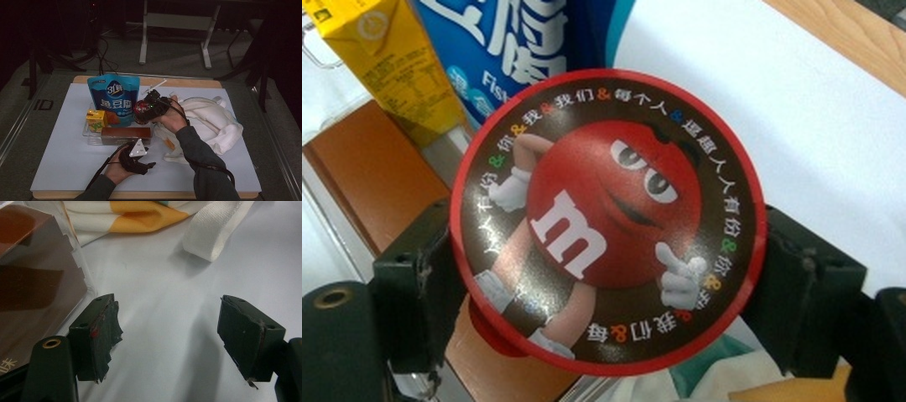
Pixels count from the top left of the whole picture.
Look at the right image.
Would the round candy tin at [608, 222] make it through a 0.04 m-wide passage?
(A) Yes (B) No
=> B
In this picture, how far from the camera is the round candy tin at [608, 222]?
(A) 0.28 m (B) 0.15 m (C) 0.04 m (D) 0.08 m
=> D
